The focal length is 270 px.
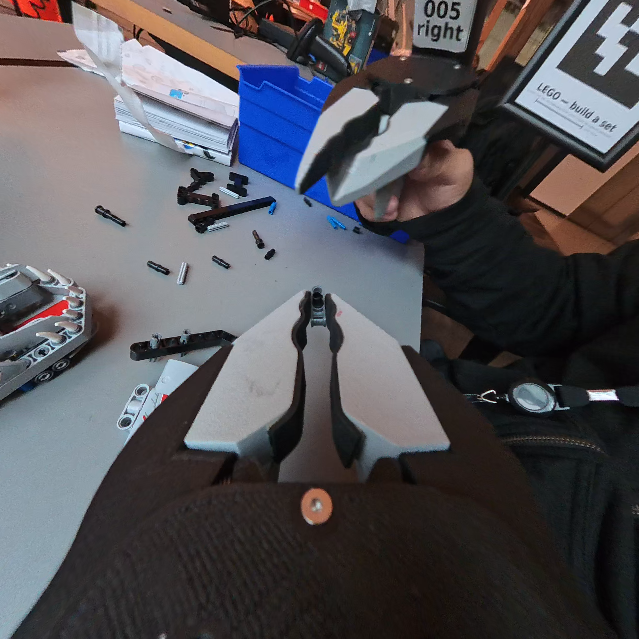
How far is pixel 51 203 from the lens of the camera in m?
0.217

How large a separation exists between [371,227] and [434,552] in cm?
29.2

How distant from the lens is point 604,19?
0.452m

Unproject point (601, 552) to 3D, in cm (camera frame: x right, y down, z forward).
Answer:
(15.6, 12.9, 14.8)

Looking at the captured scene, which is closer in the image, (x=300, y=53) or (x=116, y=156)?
(x=116, y=156)

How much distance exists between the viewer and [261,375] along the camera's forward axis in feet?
0.273

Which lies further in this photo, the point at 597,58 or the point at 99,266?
the point at 597,58

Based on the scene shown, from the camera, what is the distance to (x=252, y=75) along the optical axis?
334 mm

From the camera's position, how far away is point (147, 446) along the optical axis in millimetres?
64

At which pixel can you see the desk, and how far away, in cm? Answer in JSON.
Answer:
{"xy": [69, 193], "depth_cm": 23.1}

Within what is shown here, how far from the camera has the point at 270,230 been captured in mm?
302

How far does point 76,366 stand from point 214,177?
27.1cm

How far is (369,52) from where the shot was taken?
2.214 ft

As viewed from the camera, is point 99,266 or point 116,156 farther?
point 116,156

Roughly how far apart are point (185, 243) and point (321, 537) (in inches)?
9.98

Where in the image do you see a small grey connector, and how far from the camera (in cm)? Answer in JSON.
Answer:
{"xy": [317, 307], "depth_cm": 14.0}

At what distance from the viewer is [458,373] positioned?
0.953 ft

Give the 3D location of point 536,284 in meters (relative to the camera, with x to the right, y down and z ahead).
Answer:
(0.251, -0.040, 0.310)

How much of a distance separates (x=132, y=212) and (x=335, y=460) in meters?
0.269
